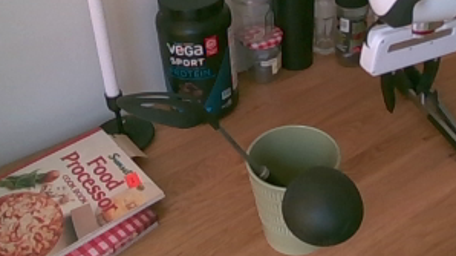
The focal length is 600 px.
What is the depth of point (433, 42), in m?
1.014
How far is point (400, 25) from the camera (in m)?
0.831
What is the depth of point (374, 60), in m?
0.964
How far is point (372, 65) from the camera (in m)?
0.968
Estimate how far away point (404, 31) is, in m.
0.968
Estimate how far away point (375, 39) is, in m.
0.955
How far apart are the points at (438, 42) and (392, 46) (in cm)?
9.6
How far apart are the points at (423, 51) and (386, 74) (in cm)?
7.3
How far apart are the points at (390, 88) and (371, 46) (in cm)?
10.2
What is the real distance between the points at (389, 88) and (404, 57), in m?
0.063
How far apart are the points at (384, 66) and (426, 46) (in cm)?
8.4
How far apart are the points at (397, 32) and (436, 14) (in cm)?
13.4
